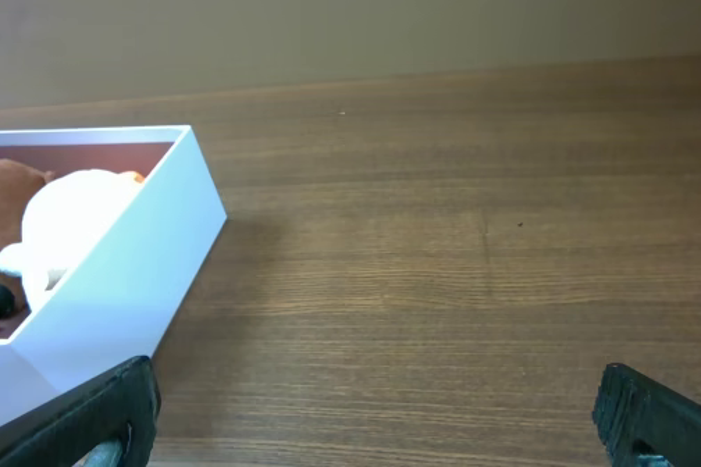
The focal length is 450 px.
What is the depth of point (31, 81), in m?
0.60
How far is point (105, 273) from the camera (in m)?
0.24
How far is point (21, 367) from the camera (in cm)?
20.2
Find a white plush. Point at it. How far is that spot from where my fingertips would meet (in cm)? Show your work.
Where the fingertips would meet: pixel (384, 380), depth ≈ 9.5 cm
White plush: pixel (73, 210), depth ≈ 30.0 cm
Forward = object depth - fingertip depth = 30.0 - 9.5 = 20.5 cm
Right of the fingertips ≈ -20.9 cm
Down from the fingertips ≈ -3.8 cm
Total distance = √(forward² + right² + down²) = √(20.5² + (-20.9)² + (-3.8)²) = 29.5 cm
